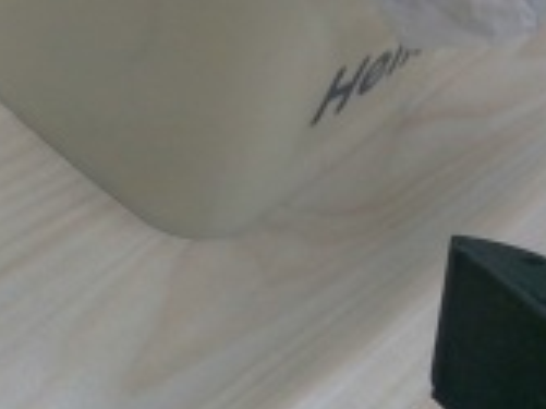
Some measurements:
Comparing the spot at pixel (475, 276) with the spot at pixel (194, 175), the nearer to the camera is the spot at pixel (475, 276).
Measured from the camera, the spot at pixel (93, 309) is 19.9 cm away.
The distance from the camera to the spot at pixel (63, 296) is 19.9 cm.
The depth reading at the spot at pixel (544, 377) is 8.4 cm.
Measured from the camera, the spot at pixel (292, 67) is 18.1 cm away.
